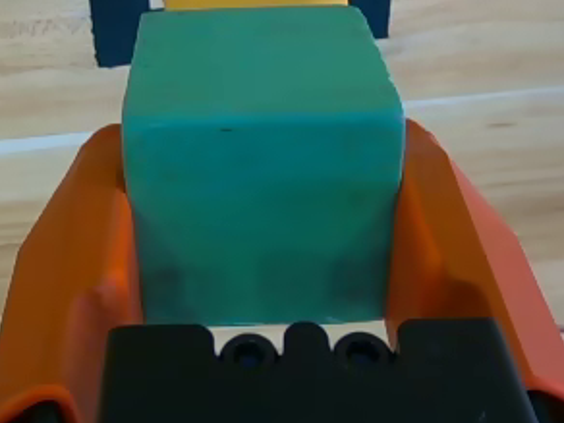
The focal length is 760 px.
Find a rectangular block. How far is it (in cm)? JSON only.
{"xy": [261, 114], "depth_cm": 10.6}
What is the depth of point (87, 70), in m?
0.27
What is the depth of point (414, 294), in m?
0.11
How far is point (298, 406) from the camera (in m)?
0.07
